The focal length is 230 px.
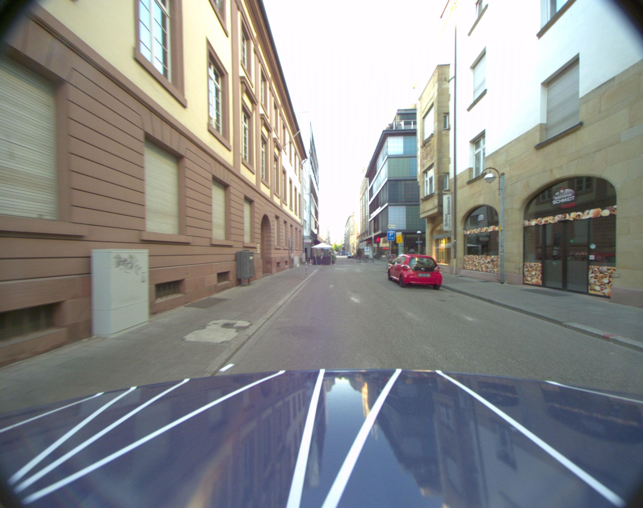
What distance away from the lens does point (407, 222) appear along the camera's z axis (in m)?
29.2

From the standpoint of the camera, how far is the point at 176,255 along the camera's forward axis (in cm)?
586

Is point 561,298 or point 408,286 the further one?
point 408,286

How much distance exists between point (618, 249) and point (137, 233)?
11.4m

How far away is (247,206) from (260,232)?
11.4 feet

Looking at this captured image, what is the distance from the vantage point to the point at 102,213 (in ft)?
13.1

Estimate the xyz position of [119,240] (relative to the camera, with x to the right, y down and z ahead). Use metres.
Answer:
(-3.88, -0.31, 4.31)

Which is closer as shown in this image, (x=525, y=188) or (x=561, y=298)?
(x=561, y=298)

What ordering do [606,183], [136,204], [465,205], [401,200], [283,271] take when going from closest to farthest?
[136,204] < [606,183] < [465,205] < [283,271] < [401,200]

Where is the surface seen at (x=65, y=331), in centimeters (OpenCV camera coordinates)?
(-389, 113, 341)

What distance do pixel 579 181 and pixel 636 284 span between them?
3187 mm

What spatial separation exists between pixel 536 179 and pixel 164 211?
12.0 m

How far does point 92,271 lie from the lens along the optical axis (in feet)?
11.9

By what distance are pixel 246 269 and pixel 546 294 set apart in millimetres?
10884

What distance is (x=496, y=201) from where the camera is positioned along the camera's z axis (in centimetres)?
1005

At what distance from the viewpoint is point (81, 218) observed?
368cm

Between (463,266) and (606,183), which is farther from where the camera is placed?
(463,266)

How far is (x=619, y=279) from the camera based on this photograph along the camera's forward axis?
5705 mm

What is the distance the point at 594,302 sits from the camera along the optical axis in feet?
20.9

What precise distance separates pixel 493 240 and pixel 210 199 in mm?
14938

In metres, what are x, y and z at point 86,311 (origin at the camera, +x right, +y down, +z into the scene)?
(-3.82, 0.90, 3.66)

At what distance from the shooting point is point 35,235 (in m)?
3.07

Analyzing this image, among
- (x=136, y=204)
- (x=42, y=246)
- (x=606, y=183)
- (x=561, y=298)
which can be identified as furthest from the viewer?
(x=561, y=298)
